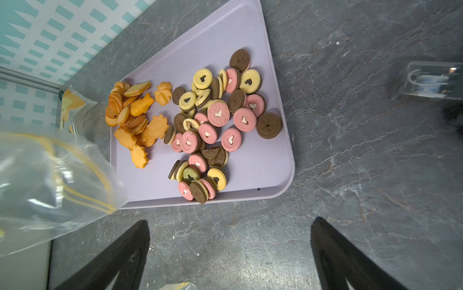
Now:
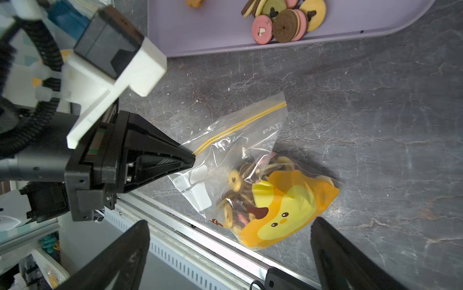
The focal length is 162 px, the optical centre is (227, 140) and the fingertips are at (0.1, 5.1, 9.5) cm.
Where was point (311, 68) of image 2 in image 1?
[232, 218]
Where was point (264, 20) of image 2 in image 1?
[184, 185]
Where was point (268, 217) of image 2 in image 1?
out of view
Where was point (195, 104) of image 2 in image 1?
[149, 252]
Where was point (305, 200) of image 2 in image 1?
out of view
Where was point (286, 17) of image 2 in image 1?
[194, 188]
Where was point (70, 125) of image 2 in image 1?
out of view
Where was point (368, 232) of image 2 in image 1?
out of view
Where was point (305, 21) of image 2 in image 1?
[211, 187]
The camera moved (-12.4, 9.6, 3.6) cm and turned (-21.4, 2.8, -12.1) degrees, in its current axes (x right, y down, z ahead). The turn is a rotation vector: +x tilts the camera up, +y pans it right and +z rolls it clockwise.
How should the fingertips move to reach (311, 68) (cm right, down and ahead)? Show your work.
Same point in image 1: (232, 218)
Lens distortion: small
With the camera's turn undone = (232, 218) rotated by (21.4, -2.8, 12.1) degrees = (215, 151)
Shift in x = 215 - 311 = -96 px
Pixels from centre = 215 - 227 = -12 px
Depth = (focal length * move right - pixels from centre * move ahead) / shift = (162 * (-12.4) - (-12) * 3.6) / (-96) = (-2008.8 - (-43.2)) / (-96) = -1965.6 / (-96) = 20.5 cm
Right of the camera ~ 10.7 cm
Down from the camera ~ -8.5 cm
Offset = (right, down, depth) - fingertips = (10.7, -8.5, 20.5) - (0.1, 5.1, 9.5) = (10.6, -13.6, 11.0) cm
Between the fingers? no
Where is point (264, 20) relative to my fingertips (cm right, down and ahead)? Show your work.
Same point in image 1: (184, 185)
Lens distortion: small, but non-square pixels can throw off triangulation
Depth ~ 20.2 cm
Right of the camera ~ 4.6 cm
Down from the camera ~ -13.9 cm
Offset = (right, down, depth) - fingertips = (4.6, -13.9, 20.2) - (0.1, 5.1, 9.5) = (4.5, -19.0, 10.7) cm
Between the fingers? no
